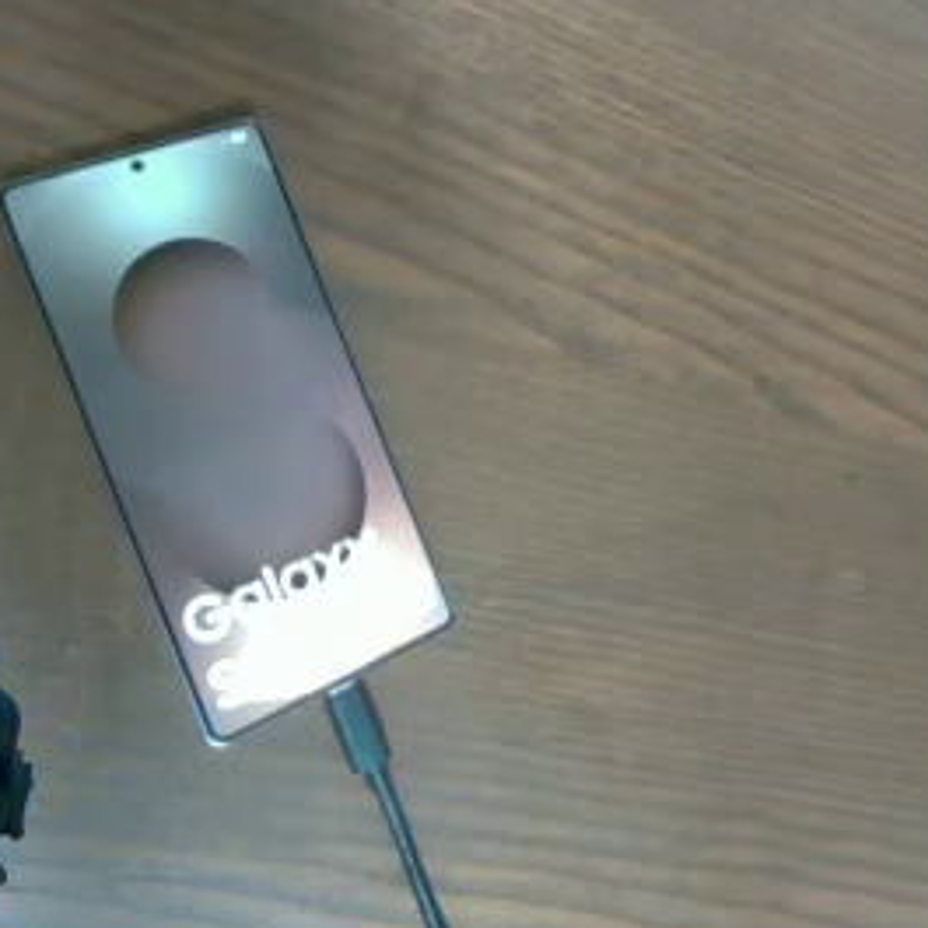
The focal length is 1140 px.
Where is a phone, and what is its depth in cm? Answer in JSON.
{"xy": [159, 239], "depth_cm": 32.1}
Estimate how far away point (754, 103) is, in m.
0.444
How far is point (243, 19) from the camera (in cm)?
35.4
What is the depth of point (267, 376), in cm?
32.7
